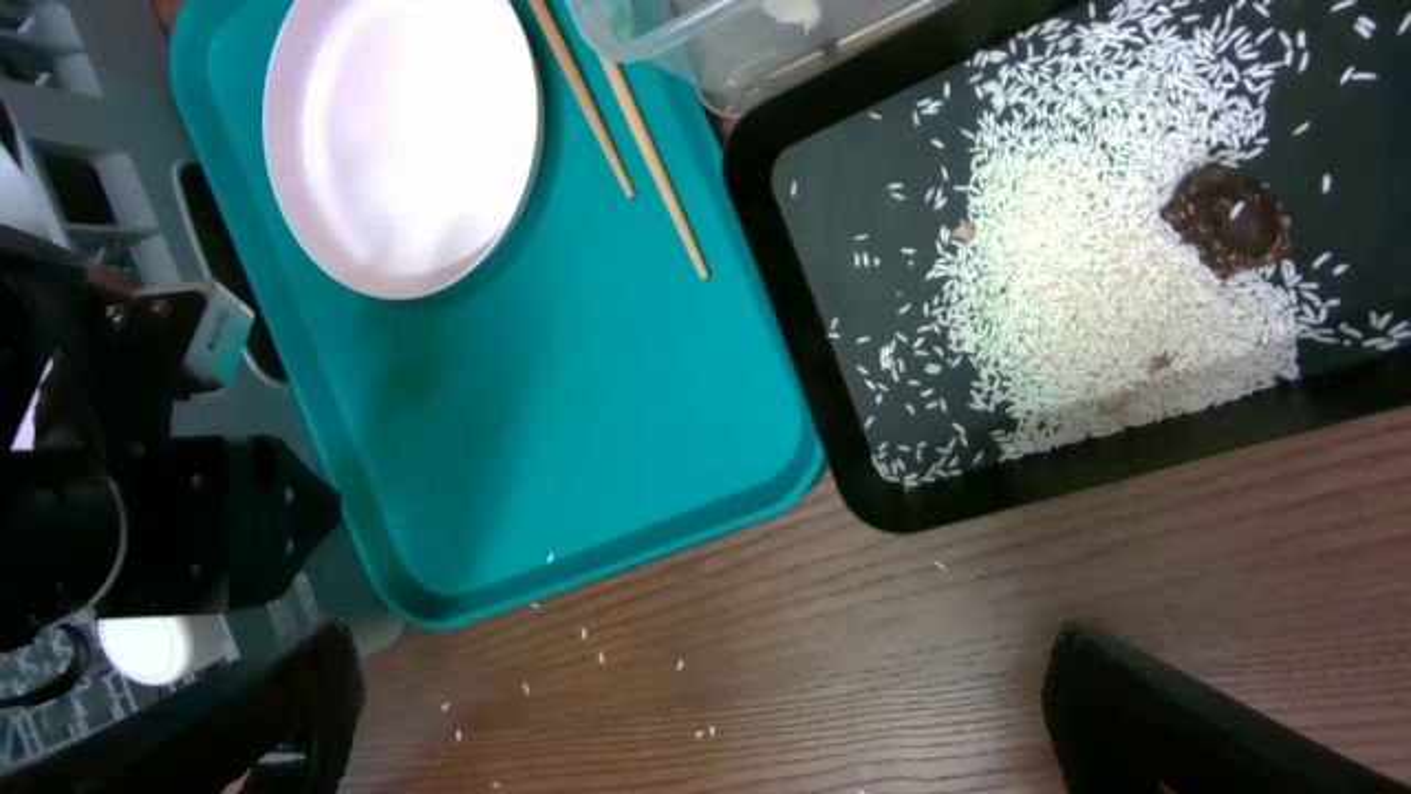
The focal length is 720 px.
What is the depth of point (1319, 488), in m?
0.27
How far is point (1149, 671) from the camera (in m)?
0.08
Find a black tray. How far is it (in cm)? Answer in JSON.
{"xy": [1354, 384], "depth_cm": 25.6}
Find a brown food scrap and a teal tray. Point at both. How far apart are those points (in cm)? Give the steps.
Brown food scrap: pixel (1237, 239), depth ≈ 25.7 cm
Teal tray: pixel (556, 411), depth ≈ 38.9 cm
Offset in the image plane ≈ 28.0 cm
Depth offset = 38.9 - 25.7 = 13.2 cm
Total distance = √(offset in the image plane² + depth offset²) = √(28.0² + 13.2²) = 31.0 cm
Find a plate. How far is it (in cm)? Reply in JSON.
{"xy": [404, 113], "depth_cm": 39.5}
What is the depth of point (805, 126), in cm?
31.7
